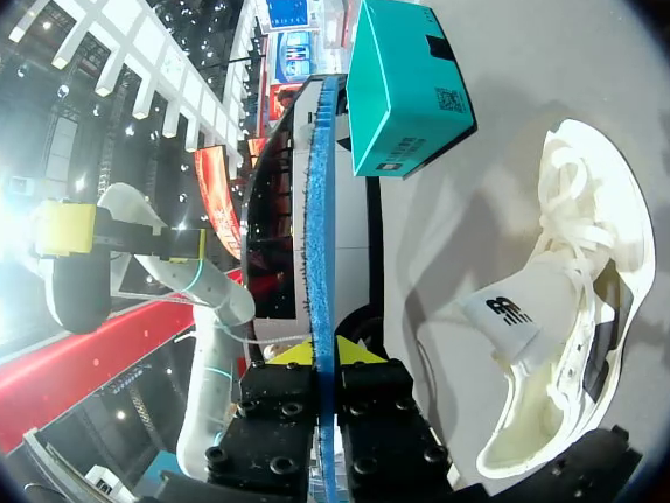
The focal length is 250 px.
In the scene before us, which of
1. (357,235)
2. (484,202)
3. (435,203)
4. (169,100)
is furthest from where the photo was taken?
(169,100)

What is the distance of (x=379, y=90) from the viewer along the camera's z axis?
23.82 inches

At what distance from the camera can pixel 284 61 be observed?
5.690 meters

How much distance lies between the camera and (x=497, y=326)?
0.088m

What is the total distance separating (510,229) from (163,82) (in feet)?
24.643

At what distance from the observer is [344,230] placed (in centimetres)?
257.9

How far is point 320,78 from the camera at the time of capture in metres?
2.505

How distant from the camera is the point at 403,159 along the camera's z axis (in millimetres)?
488

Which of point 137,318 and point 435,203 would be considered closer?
point 435,203

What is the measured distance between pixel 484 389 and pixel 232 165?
24.784ft

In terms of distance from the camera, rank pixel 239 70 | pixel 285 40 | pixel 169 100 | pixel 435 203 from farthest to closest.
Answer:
pixel 239 70, pixel 285 40, pixel 169 100, pixel 435 203

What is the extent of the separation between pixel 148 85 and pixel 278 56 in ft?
12.883

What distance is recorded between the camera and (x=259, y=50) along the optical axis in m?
6.054

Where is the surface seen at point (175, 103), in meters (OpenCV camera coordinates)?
(-4.295, -4.039, 4.802)

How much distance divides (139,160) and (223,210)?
8.963 feet

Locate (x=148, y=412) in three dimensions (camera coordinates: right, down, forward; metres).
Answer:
(-4.506, 3.998, 3.780)

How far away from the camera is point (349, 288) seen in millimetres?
2597

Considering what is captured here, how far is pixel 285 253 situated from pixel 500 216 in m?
2.488

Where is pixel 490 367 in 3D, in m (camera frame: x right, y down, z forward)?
(0.233, 0.171, 0.285)

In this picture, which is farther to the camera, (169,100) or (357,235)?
(169,100)

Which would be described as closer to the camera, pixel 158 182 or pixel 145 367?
pixel 145 367

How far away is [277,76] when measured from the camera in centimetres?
581.0

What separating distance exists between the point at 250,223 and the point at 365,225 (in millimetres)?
1238
